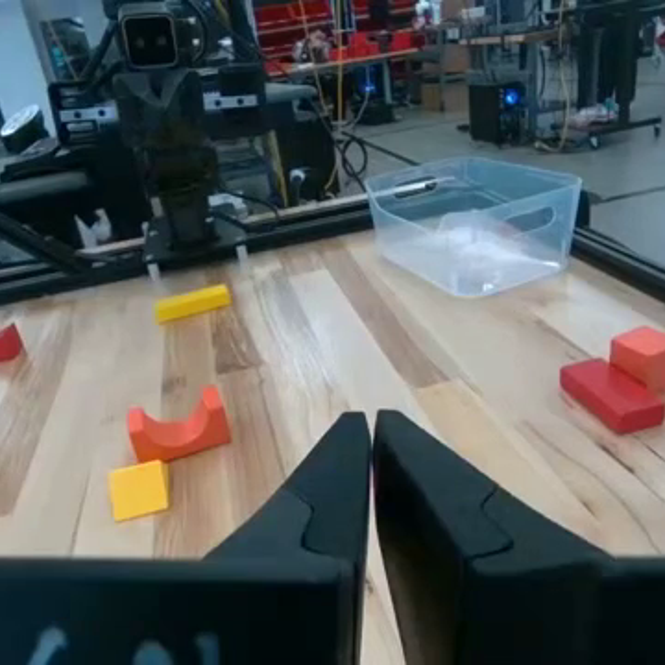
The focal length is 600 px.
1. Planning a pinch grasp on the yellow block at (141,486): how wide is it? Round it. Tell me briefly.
Roughly 3 centimeters.
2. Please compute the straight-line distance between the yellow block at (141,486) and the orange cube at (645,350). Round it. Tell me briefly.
Straight line: 32 centimeters.
